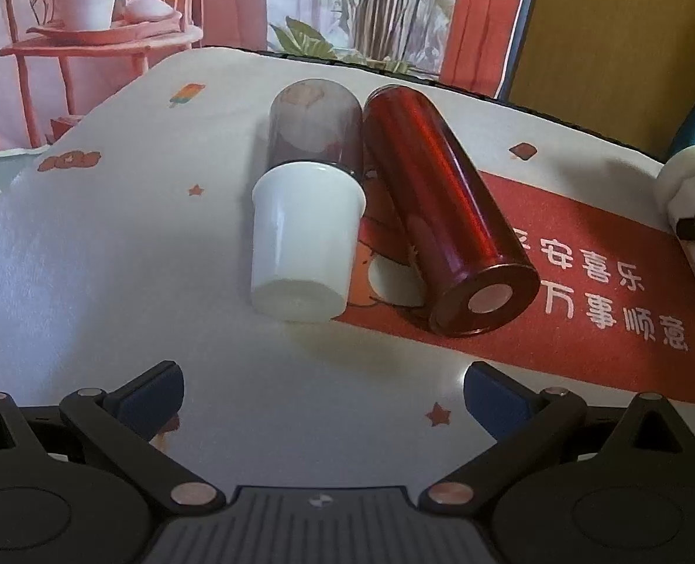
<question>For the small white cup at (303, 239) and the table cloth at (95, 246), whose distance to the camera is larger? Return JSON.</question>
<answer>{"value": "table cloth"}</answer>
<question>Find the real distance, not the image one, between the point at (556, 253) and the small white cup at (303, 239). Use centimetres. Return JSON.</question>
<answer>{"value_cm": 18.7}</answer>
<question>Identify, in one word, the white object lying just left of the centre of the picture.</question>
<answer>Cup</answer>
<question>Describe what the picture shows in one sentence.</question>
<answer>A two-fingered gripper faces a white cup, a translucent grey container and a shiny red bottle lying on a white and red printed table covering.</answer>
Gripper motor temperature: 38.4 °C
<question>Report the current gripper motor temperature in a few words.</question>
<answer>38.4 °C</answer>
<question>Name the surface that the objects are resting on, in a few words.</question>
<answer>A table with a printed covering</answer>
